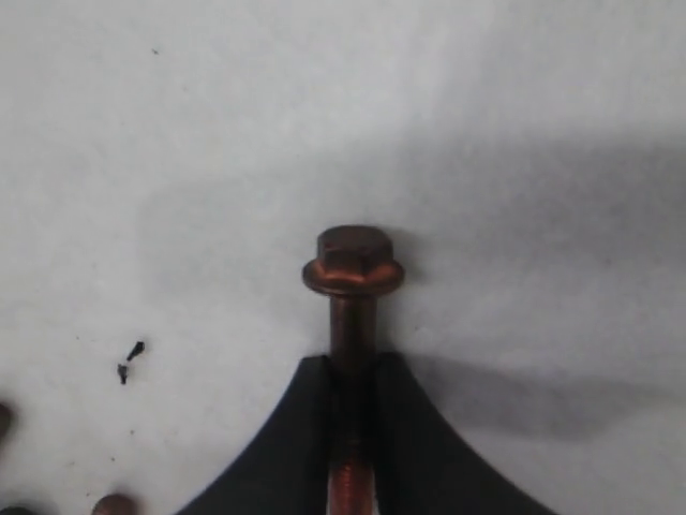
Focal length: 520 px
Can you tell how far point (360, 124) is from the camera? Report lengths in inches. Approximately 4.1 inches.
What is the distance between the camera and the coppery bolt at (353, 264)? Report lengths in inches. Maybe 3.8 inches.
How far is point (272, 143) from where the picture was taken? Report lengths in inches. Its depth is about 4.2 inches.
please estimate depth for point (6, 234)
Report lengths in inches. Somewhere near 4.7 inches.
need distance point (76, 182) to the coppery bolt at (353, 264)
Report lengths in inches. Just about 2.5 inches.
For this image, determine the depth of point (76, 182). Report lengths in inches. Looks like 4.5 inches.
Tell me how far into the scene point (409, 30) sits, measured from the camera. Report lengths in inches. Depth: 3.9 inches.
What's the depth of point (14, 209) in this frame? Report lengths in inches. Looks like 4.6 inches.
